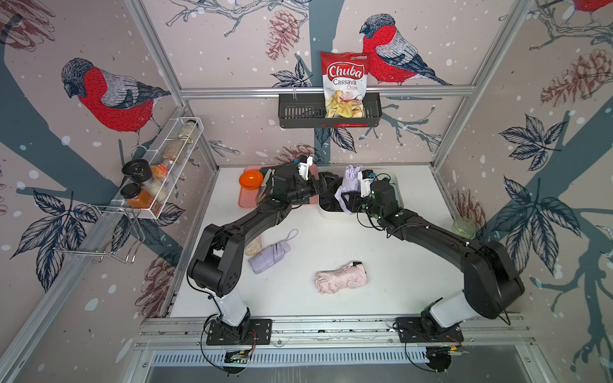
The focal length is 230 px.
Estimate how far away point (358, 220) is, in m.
0.759
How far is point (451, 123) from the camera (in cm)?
107.9
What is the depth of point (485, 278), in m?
0.439
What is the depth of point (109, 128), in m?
0.662
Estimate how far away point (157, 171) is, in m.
0.696
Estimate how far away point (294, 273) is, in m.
0.869
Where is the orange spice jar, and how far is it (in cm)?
(134, 197), 60.5 cm
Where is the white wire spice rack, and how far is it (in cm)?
(163, 165), 71.4 cm
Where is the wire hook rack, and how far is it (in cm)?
(103, 233), 58.2 cm
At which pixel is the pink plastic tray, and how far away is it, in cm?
(248, 167), 120.9 cm
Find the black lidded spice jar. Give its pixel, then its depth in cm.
(136, 170), 62.6 cm
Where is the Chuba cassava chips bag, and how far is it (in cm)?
(345, 75), 82.8 cm
